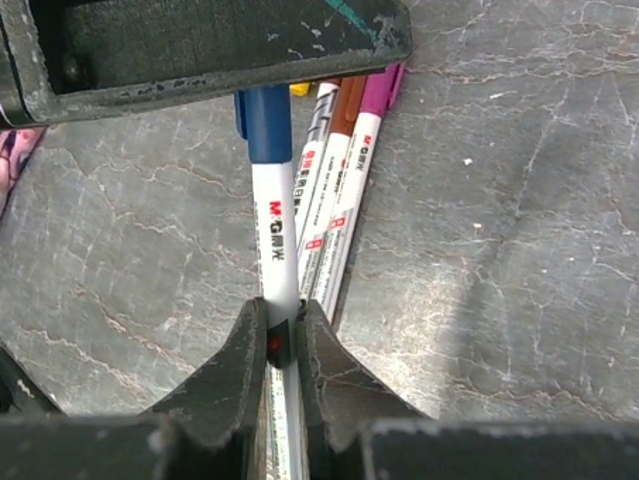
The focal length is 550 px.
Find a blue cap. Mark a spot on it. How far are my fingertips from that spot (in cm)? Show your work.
Where the fingertips would meet: at (285, 318), depth ≈ 14.9 cm
Blue cap: at (261, 106), depth ≈ 12.5 cm
Forward = object depth − fingertip depth = 12.5 − 14.9 = -2.4 cm
Right of the fingertips ≈ -0.5 cm
Down from the fingertips ≈ -5.1 cm
Total distance = √(forward² + right² + down²) = √((-2.4)² + (-0.5)² + (-5.1)²) = 5.7 cm
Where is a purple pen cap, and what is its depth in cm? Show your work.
Position in the image: (381, 91)
Edge pixels: (367, 82), (399, 93)
Size in the image = √((399 − 367)² + (93 − 82)²) = 34 px
Actual size ≈ 1.4 cm
Depth = focal length × actual size / size in the image = 550 × 1.4 / 34 = 22.6 cm
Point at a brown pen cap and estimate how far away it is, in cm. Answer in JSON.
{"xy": [346, 112], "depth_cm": 23.4}
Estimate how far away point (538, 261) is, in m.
0.198
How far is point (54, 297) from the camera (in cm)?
33.4
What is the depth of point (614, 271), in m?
0.185
